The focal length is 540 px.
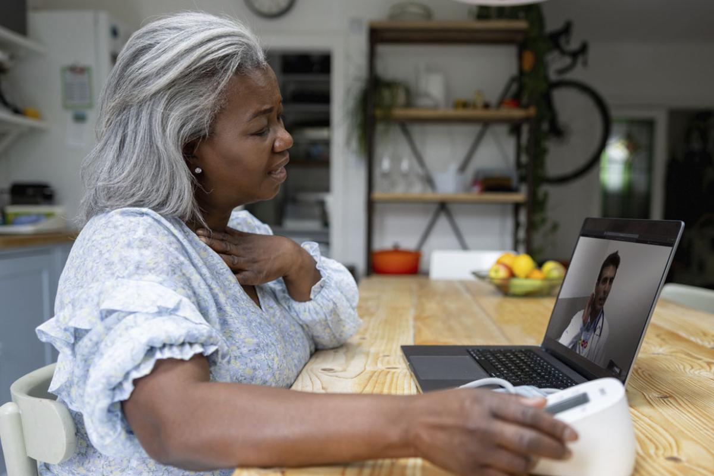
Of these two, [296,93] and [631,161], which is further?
[631,161]

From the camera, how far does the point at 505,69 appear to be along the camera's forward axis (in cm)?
374

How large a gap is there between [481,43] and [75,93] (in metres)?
2.63

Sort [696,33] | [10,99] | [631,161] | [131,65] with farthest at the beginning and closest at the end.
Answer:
[631,161]
[696,33]
[10,99]
[131,65]

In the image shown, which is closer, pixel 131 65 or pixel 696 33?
pixel 131 65

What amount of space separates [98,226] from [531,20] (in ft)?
11.0

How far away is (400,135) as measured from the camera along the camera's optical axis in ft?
12.5

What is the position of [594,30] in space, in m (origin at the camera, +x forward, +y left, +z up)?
(4.58, -2.00, 1.75)

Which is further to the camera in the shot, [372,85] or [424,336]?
[372,85]

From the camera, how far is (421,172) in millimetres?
3816

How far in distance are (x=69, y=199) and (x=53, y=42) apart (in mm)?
955

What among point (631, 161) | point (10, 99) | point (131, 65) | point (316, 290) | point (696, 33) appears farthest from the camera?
point (631, 161)

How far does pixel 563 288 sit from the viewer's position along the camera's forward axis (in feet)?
3.15

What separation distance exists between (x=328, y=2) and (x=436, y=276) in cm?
229

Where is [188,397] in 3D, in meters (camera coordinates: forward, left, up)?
(0.52, 0.16, -0.15)

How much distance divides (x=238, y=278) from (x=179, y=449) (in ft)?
1.38

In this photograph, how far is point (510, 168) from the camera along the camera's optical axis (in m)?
3.66

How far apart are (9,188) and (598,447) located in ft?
11.2

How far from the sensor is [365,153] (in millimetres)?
3682

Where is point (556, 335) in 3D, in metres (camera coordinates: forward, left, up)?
(0.92, -0.34, -0.17)

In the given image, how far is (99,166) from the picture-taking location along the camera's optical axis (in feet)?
2.56

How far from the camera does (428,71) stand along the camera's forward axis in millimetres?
3697

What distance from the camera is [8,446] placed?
2.40ft
